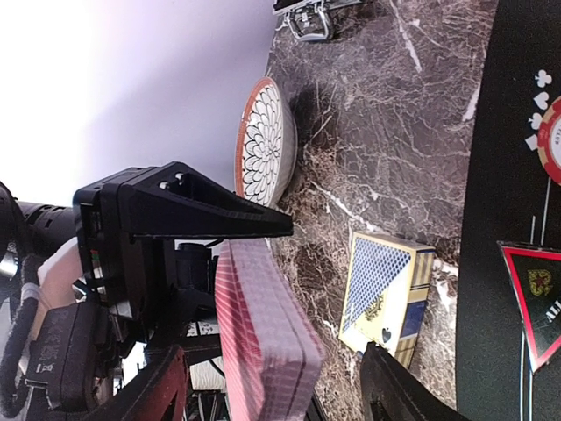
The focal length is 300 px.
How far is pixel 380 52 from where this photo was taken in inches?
8.47

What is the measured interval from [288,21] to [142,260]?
34.5 cm

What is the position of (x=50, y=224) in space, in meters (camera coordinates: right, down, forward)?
(-0.125, 0.007, 0.138)

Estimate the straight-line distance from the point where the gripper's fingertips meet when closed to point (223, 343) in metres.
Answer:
0.04

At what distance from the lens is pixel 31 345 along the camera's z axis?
6.6 centimetres

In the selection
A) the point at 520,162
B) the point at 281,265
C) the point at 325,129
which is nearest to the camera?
the point at 520,162

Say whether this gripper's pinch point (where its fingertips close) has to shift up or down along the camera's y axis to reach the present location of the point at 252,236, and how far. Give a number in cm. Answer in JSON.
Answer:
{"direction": "up", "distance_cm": 4.1}

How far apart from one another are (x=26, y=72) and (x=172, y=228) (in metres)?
0.56

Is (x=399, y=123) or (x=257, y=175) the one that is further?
(x=257, y=175)

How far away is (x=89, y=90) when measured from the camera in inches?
17.75

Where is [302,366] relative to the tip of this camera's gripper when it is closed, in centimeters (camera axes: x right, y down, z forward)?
(0.7, -1.2, -2.4)

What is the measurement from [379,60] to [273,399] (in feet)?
0.81

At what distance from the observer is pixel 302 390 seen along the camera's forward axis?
7.2 cm

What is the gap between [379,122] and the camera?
0.726 ft

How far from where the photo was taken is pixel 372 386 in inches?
3.20

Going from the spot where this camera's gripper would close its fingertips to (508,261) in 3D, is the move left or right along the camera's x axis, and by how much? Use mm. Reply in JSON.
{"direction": "right", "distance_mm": 110}

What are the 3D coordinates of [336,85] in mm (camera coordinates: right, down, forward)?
(65, -127, 283)

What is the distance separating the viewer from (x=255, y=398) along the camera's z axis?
75 millimetres

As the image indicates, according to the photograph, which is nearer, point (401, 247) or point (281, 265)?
point (401, 247)

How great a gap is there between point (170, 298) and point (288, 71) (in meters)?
0.35

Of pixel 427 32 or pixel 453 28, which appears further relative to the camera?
pixel 427 32

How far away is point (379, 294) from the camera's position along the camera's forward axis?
0.19m

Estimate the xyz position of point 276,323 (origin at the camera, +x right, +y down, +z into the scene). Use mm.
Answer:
(1, 31, 80)

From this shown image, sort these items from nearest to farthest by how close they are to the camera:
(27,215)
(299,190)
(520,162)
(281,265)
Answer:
(520,162) → (27,215) → (299,190) → (281,265)

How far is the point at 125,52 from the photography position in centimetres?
43.9

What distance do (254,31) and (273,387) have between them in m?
0.56
